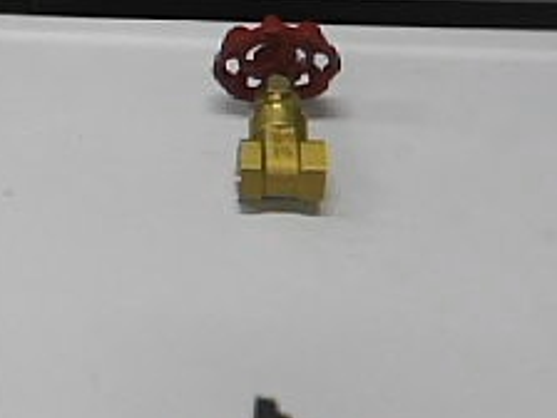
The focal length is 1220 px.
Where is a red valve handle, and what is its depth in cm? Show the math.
Position in the image: (294, 51)
Edge pixels: (214, 60), (338, 54)
Span in pixels = sqrt((338 - 214)^2 + (60 - 54)^2) = 124 px
Physical span: about 5.1 cm
Distance = focal length * physical span / span in pixels = 1220 * 5.1 / 124 = 50.2 cm
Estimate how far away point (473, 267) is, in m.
0.464
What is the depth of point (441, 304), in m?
0.451
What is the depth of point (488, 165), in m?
0.504
